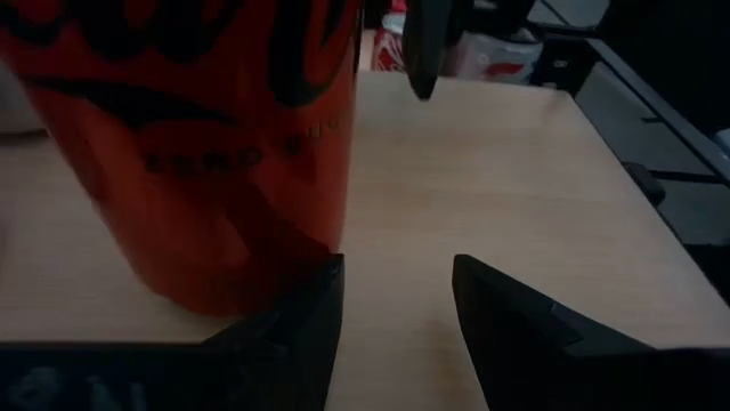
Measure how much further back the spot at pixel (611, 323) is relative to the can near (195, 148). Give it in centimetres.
5.5cm.
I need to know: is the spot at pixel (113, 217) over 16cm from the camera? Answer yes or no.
No.
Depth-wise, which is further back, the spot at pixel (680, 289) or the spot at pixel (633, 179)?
The spot at pixel (633, 179).
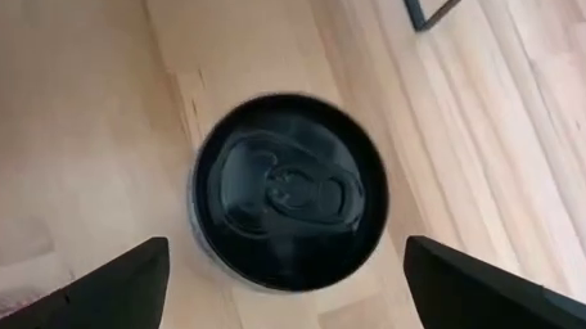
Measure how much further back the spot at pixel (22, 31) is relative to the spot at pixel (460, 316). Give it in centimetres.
16.7cm.
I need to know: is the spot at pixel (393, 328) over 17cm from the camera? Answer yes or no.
Yes.
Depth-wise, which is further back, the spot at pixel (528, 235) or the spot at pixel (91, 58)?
The spot at pixel (528, 235).
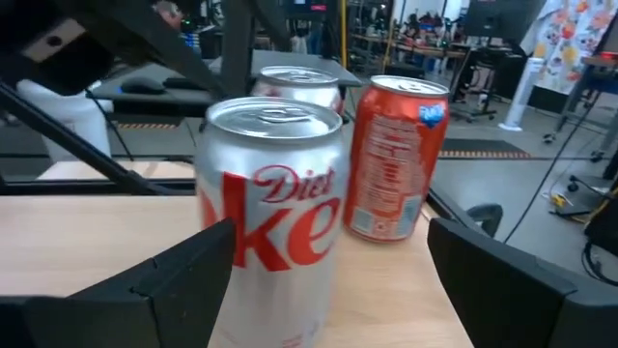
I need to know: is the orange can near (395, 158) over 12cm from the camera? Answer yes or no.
Yes.
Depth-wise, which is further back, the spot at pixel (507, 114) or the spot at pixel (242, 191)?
The spot at pixel (507, 114).
